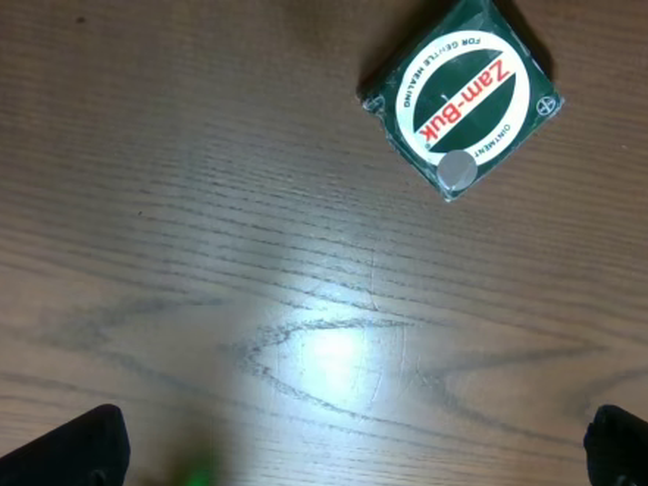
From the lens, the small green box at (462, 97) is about 8 in away.
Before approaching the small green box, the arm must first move 2 in to the right and 2 in up.
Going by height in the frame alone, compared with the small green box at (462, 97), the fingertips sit lower.
